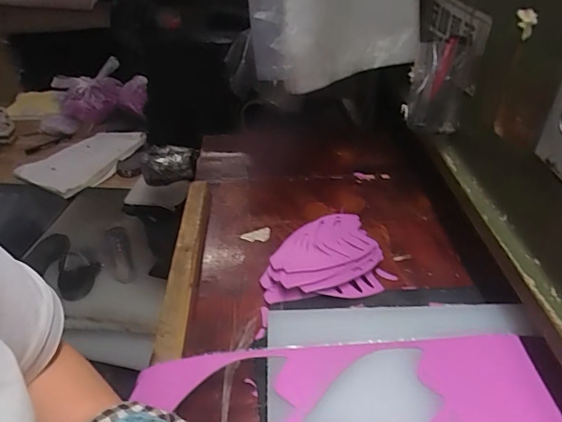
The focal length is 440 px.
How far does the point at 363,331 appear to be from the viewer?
0.50 m

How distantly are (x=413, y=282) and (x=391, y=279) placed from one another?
28mm

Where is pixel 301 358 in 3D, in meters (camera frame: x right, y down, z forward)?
(0.021, 0.151, 0.454)

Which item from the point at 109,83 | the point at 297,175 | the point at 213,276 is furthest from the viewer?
the point at 109,83

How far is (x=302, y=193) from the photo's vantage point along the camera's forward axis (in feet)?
2.48

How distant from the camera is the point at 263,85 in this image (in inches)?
41.02

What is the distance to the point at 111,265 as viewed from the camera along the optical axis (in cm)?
144.2

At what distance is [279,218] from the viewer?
2.320 ft

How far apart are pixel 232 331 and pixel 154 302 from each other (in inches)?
38.14

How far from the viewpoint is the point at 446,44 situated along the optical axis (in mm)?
552

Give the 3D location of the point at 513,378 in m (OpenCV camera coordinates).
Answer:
(0.223, 0.161, 0.425)

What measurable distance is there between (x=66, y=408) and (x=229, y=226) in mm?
418

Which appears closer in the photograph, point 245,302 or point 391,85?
point 245,302

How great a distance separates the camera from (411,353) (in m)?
0.45

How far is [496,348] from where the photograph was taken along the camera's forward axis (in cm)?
45.2

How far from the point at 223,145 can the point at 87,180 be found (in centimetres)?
51.0

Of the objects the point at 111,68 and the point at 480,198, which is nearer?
the point at 480,198

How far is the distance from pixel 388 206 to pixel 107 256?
102.7 centimetres

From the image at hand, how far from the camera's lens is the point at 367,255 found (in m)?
0.58

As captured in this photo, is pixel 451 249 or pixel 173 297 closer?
pixel 173 297

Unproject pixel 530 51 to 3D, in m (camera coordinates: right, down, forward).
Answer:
(0.252, -0.161, 0.446)

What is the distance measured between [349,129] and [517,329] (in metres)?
0.75

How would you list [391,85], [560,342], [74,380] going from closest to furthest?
[74,380] → [560,342] → [391,85]
